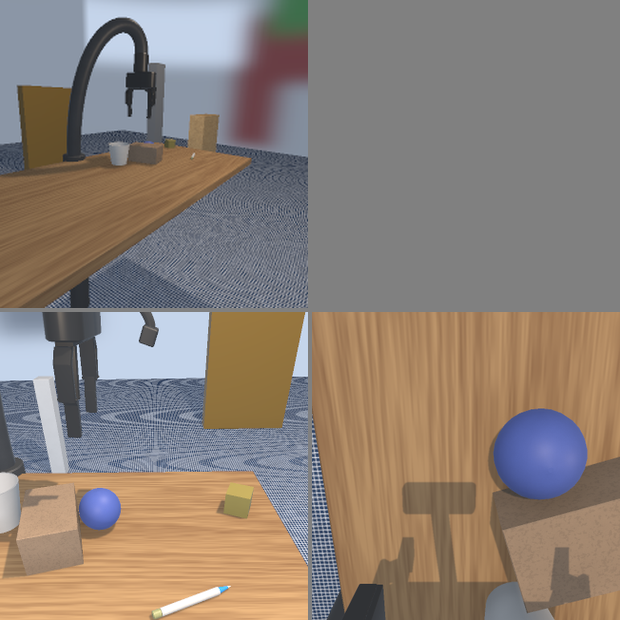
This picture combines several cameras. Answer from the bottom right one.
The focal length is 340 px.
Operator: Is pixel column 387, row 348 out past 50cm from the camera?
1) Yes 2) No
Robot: 2
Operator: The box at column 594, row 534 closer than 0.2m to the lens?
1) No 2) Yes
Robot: 1
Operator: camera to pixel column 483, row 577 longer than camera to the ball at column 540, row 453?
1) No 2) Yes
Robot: 2
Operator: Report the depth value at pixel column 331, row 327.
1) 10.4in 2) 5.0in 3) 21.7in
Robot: 1
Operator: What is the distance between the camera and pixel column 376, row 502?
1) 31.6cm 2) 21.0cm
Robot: 1
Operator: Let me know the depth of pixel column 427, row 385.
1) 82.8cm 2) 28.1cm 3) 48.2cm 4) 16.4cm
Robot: 2
